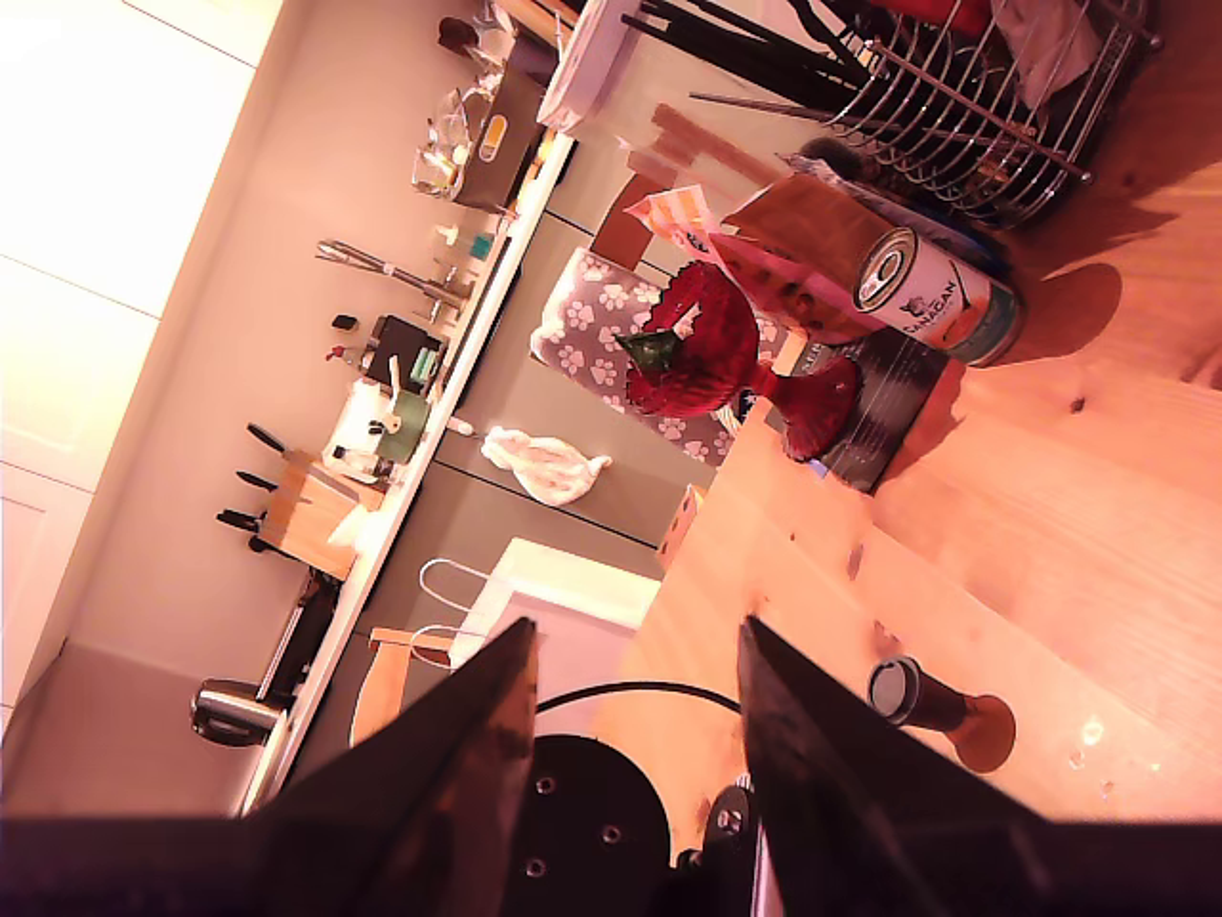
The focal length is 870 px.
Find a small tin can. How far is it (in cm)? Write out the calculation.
Location: (913, 287)
Edges: (865, 260), (1016, 335)
Apparent size = √((1016 − 865)² + (335 − 260)²) = 169 px
Actual size ≈ 9.9 cm
Distance from the camera = focal length × actual size ÷ apparent size = 870 × 9.9 ÷ 169 = 51.0 cm
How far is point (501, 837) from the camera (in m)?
0.109
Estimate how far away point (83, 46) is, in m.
1.856
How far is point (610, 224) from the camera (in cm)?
97.2
